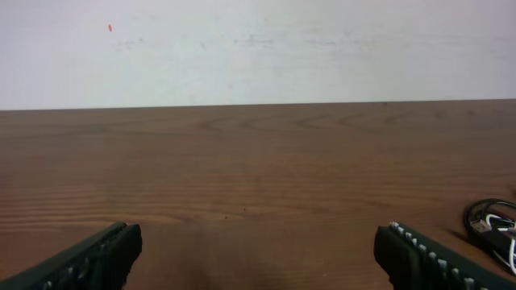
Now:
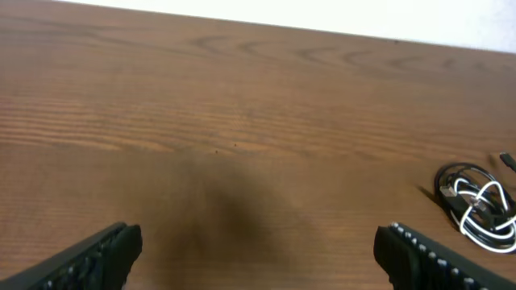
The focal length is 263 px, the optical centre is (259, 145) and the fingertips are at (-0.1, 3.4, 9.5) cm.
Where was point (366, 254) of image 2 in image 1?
out of view
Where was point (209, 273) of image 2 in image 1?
out of view
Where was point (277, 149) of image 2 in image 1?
[288, 208]
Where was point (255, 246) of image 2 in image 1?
out of view
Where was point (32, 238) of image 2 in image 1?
out of view
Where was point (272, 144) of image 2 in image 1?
[281, 204]
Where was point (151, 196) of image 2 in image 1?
[159, 270]
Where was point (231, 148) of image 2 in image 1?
[241, 213]
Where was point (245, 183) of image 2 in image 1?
[258, 245]
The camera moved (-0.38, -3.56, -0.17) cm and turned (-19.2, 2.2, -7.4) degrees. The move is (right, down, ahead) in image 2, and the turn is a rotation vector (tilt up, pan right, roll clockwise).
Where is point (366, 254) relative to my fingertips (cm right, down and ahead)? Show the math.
In image 1: out of view, so can't triangulate
Depth by eye: about 27.6 cm
Right of the camera = (x - centre x) * depth / focal length = (366 - 259) * 27.6 / 263 = 11.2 cm
Down from the camera = (y - centre y) * depth / focal length = (254 - 145) * 27.6 / 263 = 11.4 cm
Offset = (right, down, depth) - fingertips = (11.2, 11.4, 27.6) - (-0.1, 3.4, 9.5) = (11.3, 8.0, 18.1) cm
Between the fingers? no
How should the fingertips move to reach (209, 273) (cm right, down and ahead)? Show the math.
In image 1: out of view, so can't triangulate
Depth by eye: about 24.2 cm
Right of the camera: about -4.7 cm
Down from the camera: about 11.9 cm
Offset = (right, down, depth) - fingertips = (-4.7, 11.9, 24.2) - (-0.1, 3.4, 9.5) = (-4.6, 8.5, 14.7) cm
Between the fingers? no
